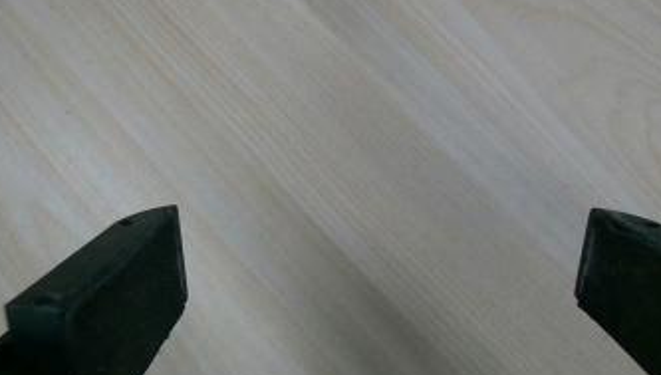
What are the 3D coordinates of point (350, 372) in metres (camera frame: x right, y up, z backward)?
(0.007, -0.062, -0.142)

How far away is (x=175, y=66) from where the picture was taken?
167mm

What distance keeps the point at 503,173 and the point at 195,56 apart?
4.86 inches

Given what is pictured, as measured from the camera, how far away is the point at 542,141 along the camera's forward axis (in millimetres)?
156

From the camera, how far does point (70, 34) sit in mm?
171

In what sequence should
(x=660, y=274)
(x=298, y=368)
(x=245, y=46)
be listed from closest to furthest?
(x=660, y=274) → (x=298, y=368) → (x=245, y=46)

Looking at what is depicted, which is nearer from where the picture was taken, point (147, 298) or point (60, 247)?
point (147, 298)

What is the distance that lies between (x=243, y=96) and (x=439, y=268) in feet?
0.313

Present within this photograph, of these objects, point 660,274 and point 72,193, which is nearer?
point 660,274

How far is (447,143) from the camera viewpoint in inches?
6.19

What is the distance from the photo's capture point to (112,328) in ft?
0.225

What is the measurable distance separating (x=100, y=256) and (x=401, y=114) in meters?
0.116

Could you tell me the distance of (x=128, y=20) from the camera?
172mm

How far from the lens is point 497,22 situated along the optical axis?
16.6cm

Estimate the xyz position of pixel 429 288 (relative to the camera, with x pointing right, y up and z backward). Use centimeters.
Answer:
(3.4, -3.5, -14.7)

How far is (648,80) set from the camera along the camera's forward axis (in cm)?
16.0

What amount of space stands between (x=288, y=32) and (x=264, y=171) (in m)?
0.056

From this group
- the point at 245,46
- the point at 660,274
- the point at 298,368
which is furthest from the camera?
the point at 245,46

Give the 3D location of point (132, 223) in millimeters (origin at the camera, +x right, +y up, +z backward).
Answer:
(-38, -7, -84)

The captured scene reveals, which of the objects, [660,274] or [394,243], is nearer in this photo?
[660,274]

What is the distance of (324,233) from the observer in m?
0.152

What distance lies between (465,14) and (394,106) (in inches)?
1.87
